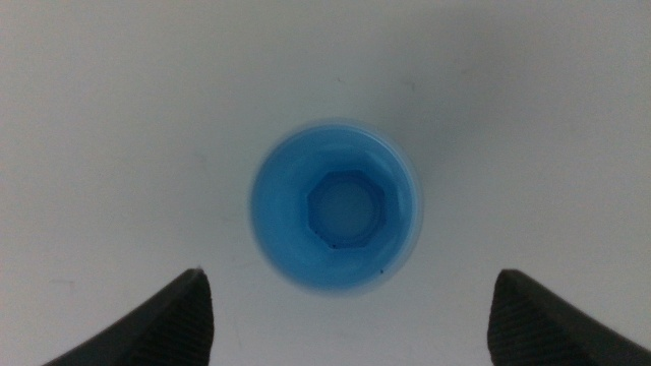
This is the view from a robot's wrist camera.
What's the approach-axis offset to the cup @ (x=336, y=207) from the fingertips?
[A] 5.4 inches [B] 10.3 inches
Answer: [A]
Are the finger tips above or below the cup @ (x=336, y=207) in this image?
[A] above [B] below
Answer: [B]
